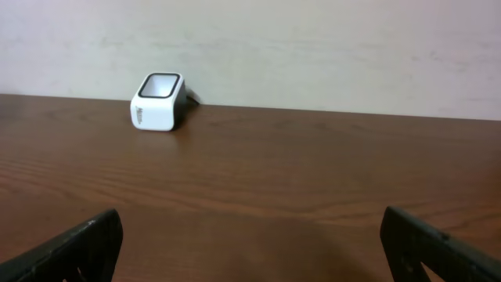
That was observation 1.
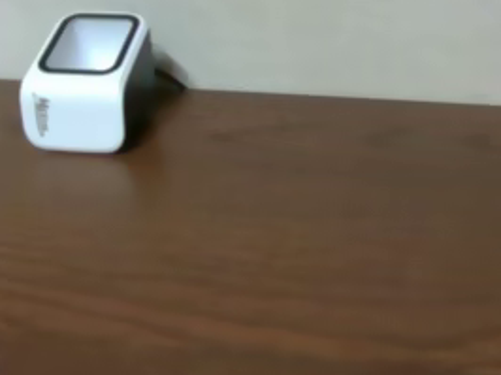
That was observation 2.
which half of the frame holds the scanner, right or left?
Left.
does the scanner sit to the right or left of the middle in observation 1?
Left.
